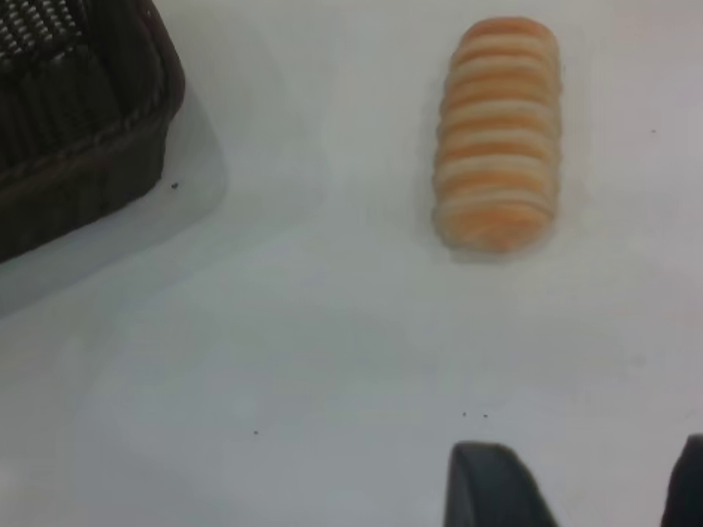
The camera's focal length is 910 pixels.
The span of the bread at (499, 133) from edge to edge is 6 centimeters.
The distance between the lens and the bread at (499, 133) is 48 centimeters.
